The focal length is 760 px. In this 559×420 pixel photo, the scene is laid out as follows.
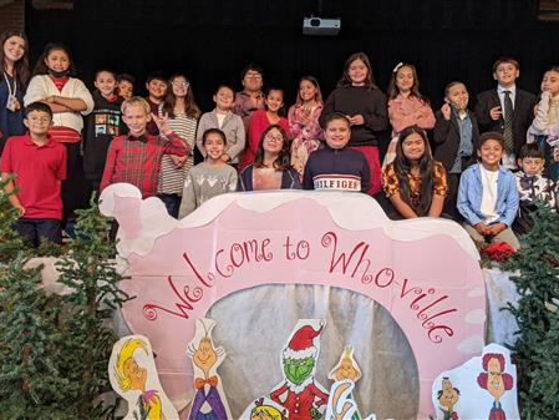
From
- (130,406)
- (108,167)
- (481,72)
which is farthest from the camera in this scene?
(481,72)

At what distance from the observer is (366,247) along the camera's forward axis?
3.59 meters

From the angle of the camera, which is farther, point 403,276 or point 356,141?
point 356,141

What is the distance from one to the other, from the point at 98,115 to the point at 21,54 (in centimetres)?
87

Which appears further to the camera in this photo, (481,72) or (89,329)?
(481,72)

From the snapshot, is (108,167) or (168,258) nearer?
(168,258)

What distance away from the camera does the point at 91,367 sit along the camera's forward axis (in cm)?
344

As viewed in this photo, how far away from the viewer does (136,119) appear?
199 inches

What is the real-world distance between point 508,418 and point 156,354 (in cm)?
165

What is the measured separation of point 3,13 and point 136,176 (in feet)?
27.0

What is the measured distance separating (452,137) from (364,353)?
3.21m

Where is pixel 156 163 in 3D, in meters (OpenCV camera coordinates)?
(-0.84, -0.31, 5.15)

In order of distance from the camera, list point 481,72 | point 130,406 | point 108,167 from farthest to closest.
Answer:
point 481,72, point 108,167, point 130,406

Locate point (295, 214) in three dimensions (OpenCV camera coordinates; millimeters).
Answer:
(78, 24, 3648)

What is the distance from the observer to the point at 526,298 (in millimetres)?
3394

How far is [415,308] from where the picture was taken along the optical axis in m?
3.57

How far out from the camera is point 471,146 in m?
6.34

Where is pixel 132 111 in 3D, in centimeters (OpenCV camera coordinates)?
(-98, -66, 506)

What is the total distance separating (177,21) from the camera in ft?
31.3

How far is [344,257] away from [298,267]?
0.23 m

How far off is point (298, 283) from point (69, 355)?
1090 mm

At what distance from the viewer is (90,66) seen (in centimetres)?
989

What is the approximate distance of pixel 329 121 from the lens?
5099 mm
